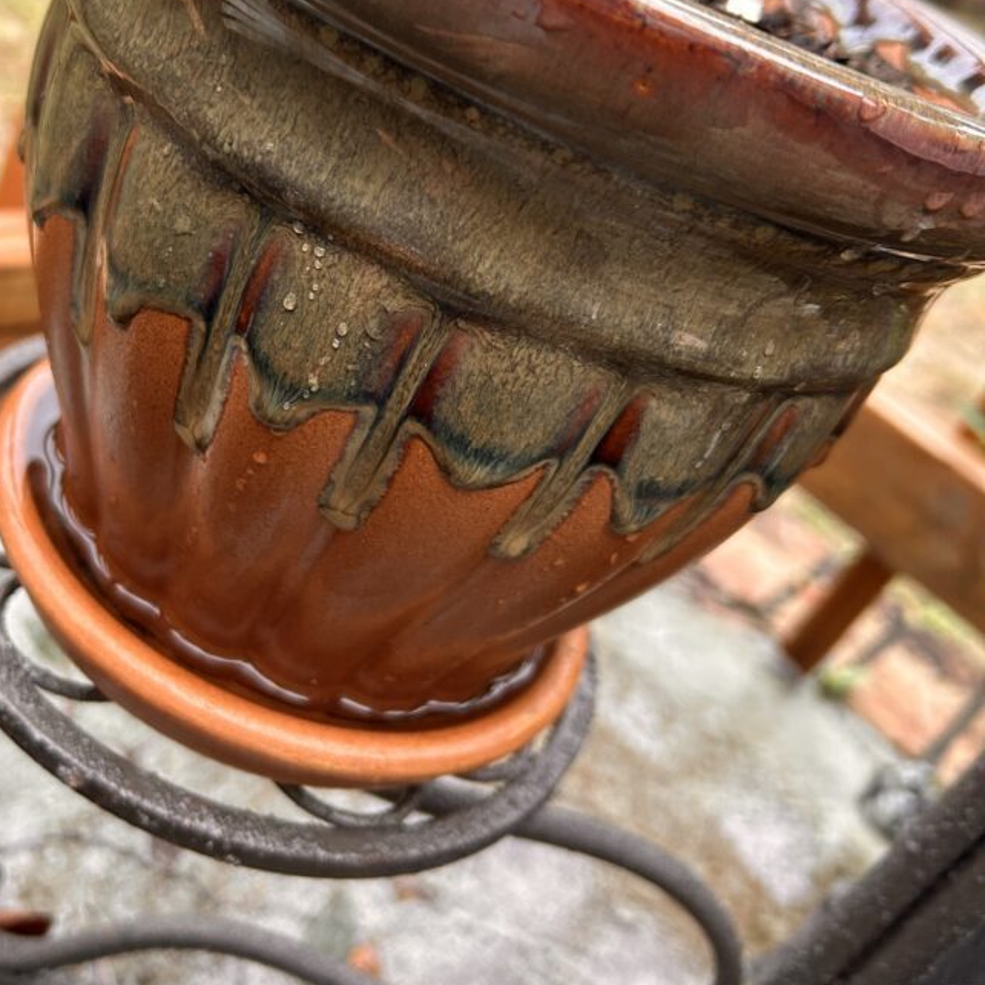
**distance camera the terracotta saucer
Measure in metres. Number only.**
0.515

